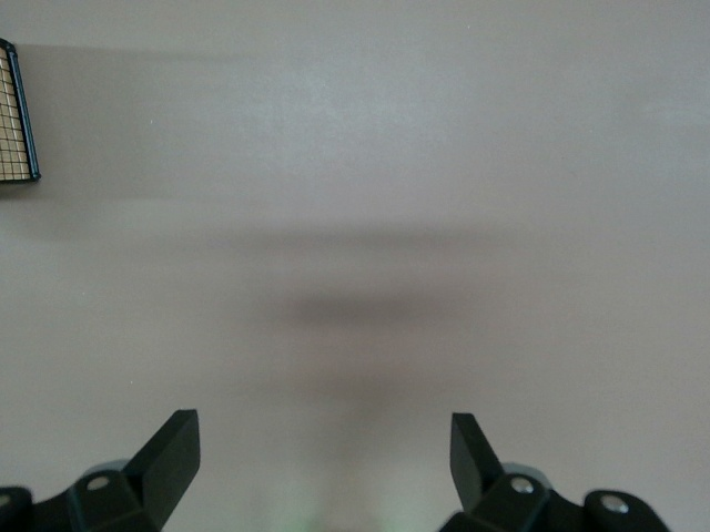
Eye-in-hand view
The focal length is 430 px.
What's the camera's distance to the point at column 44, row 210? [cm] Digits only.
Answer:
54.4
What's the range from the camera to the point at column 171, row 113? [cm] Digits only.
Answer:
52.0
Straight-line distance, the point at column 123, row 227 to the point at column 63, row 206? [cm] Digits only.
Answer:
7.8
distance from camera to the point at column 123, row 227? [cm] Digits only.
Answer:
55.2
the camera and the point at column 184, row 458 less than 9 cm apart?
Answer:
No
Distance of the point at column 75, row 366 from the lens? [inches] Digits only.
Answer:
23.5
